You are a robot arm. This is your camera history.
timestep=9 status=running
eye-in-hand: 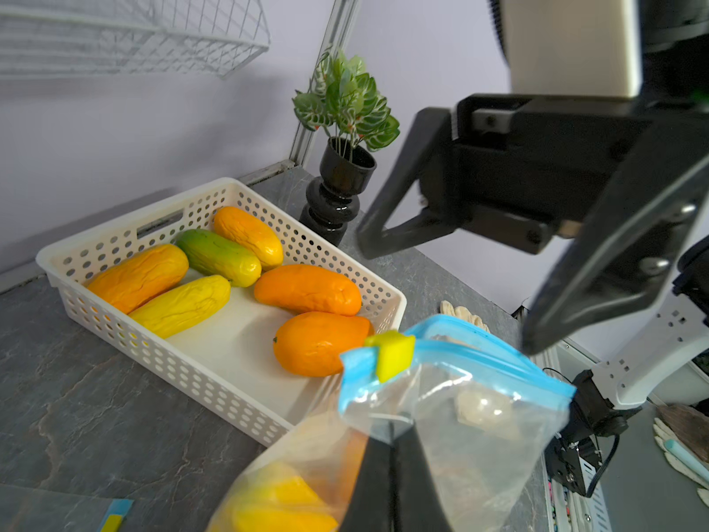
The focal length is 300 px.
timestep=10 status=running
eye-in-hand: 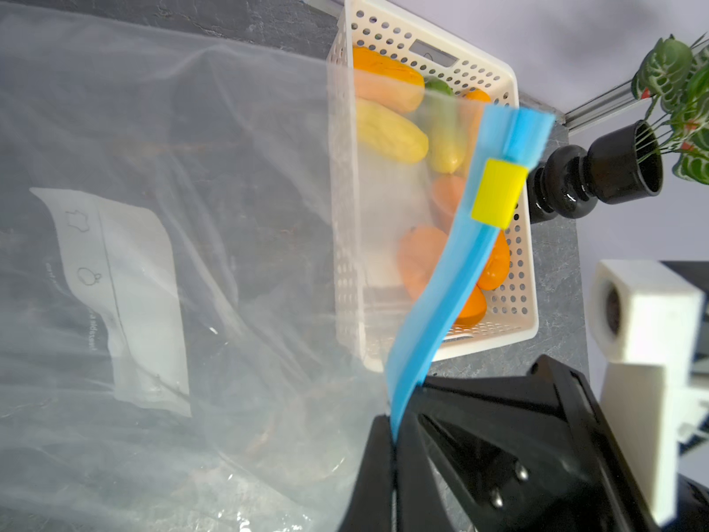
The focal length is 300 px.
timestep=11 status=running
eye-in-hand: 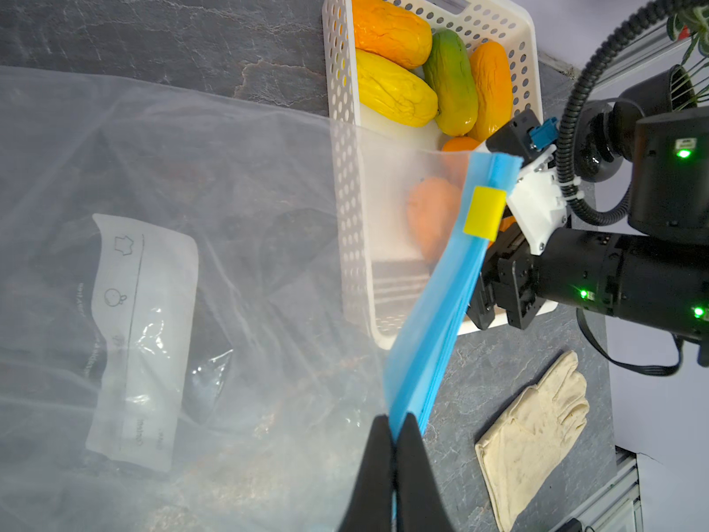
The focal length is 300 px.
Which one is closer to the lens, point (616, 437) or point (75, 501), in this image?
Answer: point (75, 501)
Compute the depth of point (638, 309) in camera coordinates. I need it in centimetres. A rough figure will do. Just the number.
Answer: 16
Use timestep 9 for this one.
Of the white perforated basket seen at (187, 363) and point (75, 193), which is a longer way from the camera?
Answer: point (75, 193)
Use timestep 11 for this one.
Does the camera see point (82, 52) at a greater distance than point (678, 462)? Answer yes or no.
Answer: no
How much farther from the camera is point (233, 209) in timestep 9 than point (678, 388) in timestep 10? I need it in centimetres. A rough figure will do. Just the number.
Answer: 40
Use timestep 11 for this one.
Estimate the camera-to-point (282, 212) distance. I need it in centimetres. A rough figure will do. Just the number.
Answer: 29
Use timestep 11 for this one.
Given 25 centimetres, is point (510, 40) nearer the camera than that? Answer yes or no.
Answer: no
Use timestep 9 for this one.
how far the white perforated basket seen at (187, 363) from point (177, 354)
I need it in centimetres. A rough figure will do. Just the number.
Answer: 1
